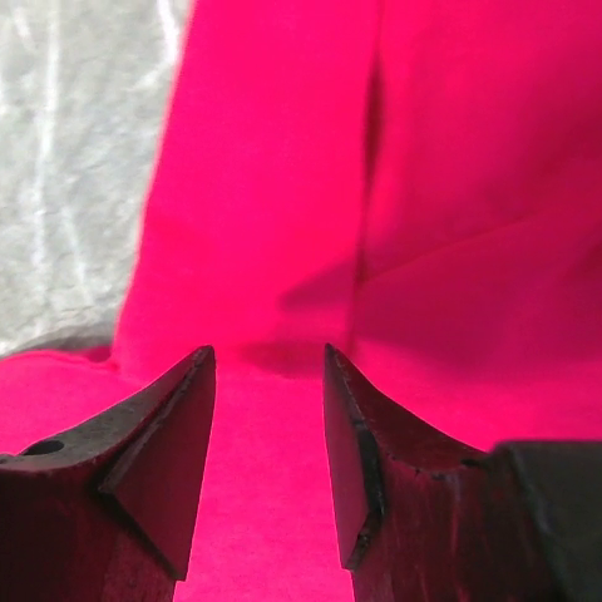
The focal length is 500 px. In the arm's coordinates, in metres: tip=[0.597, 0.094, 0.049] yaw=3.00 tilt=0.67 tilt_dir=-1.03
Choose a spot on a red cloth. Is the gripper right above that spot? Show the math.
Red cloth: pixel (423, 184)
Going straight down, the gripper lands at: (295, 334)
Error right in the image ≈ 0.036 m
Error up in the image ≈ 0.052 m
Image right, in the arm's axes = (cos(yaw), sin(yaw)) = (cos(3.00), sin(3.00)) = (-0.990, 0.141)
Image up, in the arm's axes = (-sin(yaw), cos(yaw)) = (-0.141, -0.990)
Move = error right × image right + error up × image up = 0.036 × (-0.990, 0.141) + 0.052 × (-0.141, -0.990) = (-0.043, -0.046) m
Target = tip + move = (0.597, 0.094) + (-0.043, -0.046) = (0.554, 0.048) m
Length of the move = √((-0.043)² + (-0.046)²) = 0.063 m
Lined up (within 0.02 m)? 0.063 ≥ 0.02, so no
